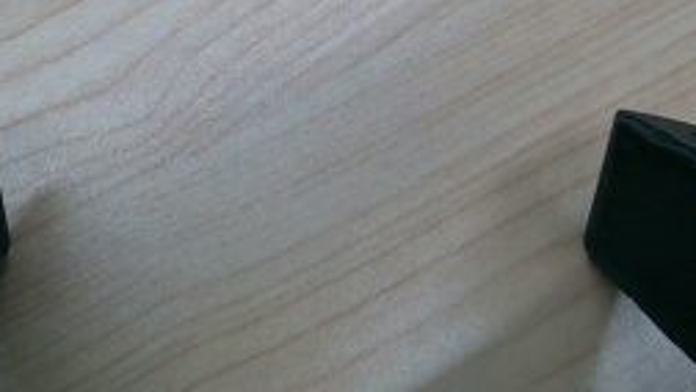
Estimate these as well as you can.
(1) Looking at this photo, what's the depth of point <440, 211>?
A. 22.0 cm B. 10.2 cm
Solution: B
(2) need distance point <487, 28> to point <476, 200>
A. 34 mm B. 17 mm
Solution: A
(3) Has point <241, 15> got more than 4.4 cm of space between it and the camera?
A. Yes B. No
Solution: A
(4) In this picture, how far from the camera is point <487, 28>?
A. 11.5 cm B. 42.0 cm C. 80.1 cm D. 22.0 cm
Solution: A
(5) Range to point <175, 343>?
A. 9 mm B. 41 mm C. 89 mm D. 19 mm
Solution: C
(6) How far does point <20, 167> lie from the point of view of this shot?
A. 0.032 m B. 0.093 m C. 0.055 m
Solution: B
